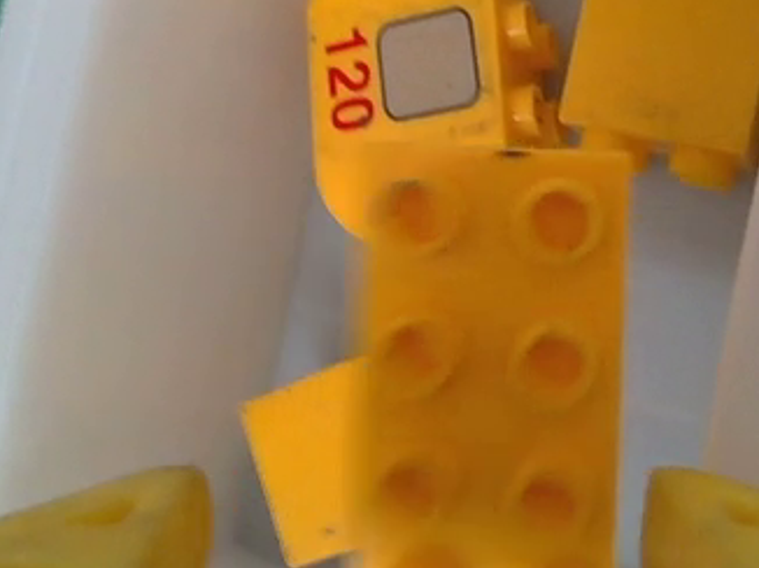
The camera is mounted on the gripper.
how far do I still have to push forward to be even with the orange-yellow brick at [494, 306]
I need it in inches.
0.7
